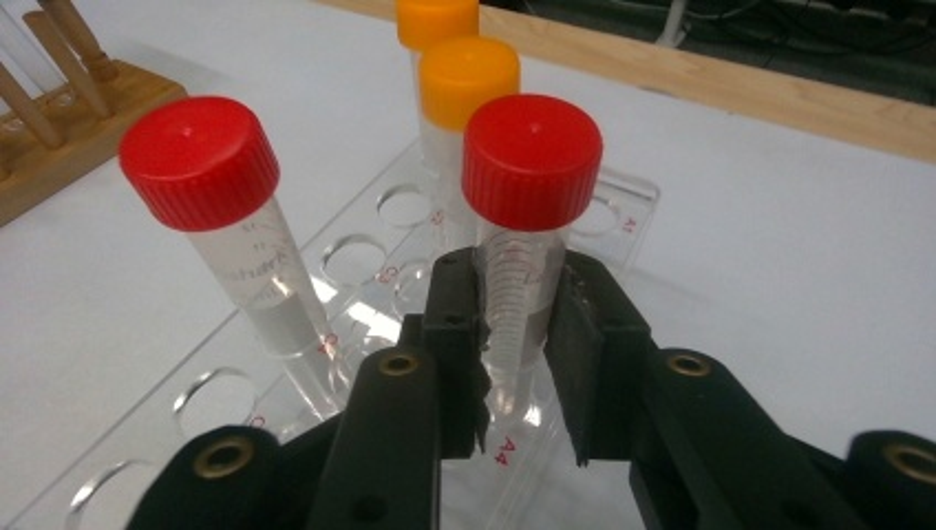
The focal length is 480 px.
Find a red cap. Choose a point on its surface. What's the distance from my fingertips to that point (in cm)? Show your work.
Where the fingertips would meet: pixel (505, 292), depth ~ 11.2 cm
Red cap: pixel (199, 166), depth ~ 6.7 cm
Forward = object depth - fingertip depth = 6.7 - 11.2 = -4.5 cm
Right of the fingertips ~ -4.7 cm
Down from the fingertips ~ -2.0 cm
Distance = sqrt(forward**2 + right**2 + down**2) = sqrt((-4.5)**2 + (-4.7)**2 + (-2.0)**2) = 6.8 cm
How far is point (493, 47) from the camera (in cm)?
9.7
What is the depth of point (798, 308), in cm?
19.7
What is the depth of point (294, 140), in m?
0.278
